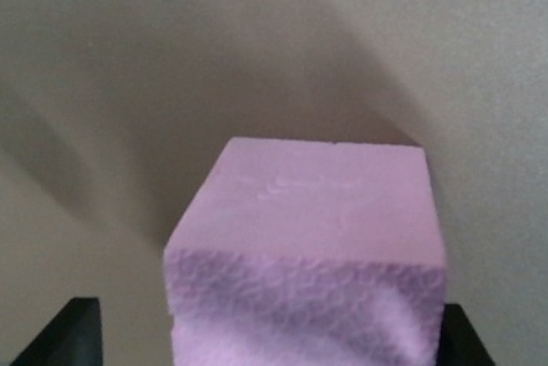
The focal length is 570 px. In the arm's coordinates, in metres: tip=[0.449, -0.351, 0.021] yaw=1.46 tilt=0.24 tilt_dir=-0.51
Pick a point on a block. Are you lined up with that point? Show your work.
Block: at (306, 250)
Going straight down, the gripper lands at: (267, 331)
Error right in the image ≈ 0.015 m
Error up in the image ≈ 0.047 m
Image right, in the arm's axes = (cos(yaw), sin(yaw)) = (cos(1.46), sin(1.46)) = (0.111, 0.994)
Image up, in the arm's axes = (-sin(yaw), cos(yaw)) = (-0.994, 0.111)
Move = error right · image right + error up · image up = 0.015 · (0.111, 0.994) + 0.047 · (-0.994, 0.111) = (-0.045, 0.020) m
Target = tip + move = (0.449, -0.351) + (-0.045, 0.020) = (0.404, -0.331) m
Length of the move = √((-0.045)² + 0.020²) = 0.049 m
Lined up (within 0.02 m)? 0.049 ≥ 0.02, so no
